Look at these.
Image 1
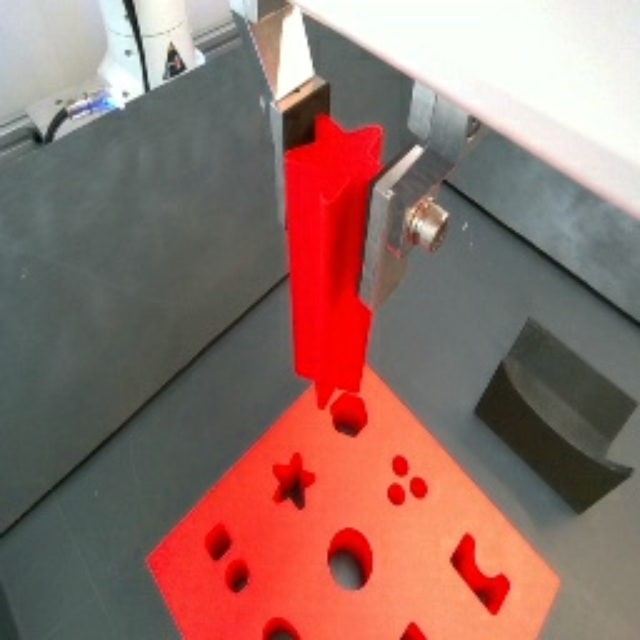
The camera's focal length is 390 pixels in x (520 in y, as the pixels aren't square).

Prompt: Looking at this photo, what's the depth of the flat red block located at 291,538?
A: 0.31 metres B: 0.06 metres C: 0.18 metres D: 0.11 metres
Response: A

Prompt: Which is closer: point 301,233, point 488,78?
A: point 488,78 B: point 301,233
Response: A

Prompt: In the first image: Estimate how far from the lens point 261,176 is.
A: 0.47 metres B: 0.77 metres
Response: A

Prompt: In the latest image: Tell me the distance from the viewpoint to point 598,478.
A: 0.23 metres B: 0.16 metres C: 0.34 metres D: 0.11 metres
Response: C

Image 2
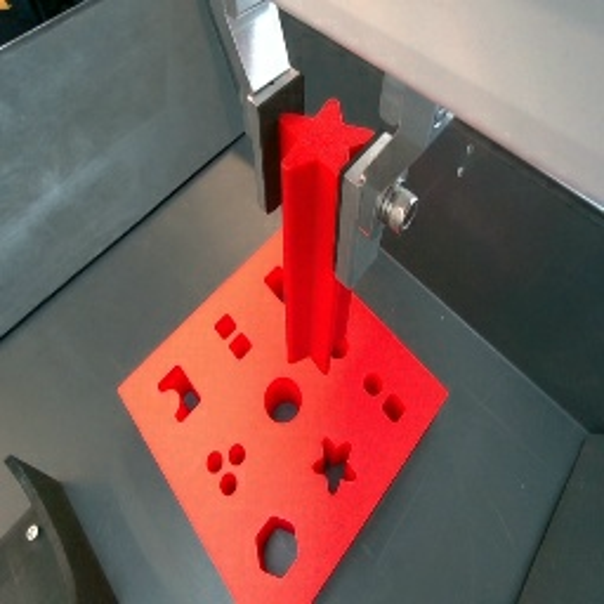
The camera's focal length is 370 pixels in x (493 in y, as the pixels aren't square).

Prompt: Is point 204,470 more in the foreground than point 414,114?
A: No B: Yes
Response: A

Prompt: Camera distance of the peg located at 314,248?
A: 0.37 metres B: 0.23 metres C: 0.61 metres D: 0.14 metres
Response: D

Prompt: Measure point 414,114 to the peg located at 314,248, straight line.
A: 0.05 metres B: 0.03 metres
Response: A

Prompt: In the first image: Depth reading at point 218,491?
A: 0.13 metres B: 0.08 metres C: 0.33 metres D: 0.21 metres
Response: C

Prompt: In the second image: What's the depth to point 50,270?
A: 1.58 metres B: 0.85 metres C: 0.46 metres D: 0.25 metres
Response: C

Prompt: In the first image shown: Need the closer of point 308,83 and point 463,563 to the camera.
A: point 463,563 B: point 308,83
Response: B

